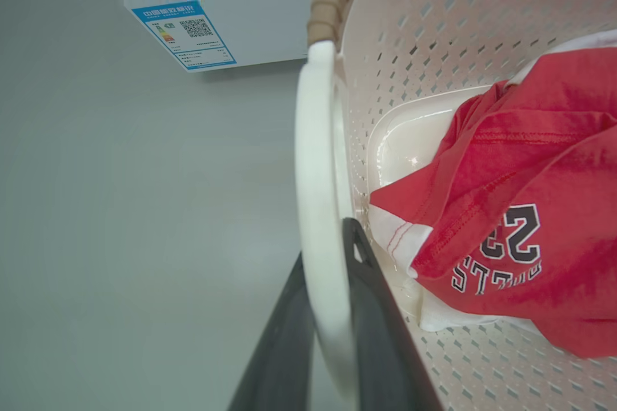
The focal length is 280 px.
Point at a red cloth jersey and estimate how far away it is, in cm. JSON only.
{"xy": [540, 227], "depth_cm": 14.4}
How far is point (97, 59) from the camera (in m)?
0.310
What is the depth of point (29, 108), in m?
0.304
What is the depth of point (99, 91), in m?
0.307
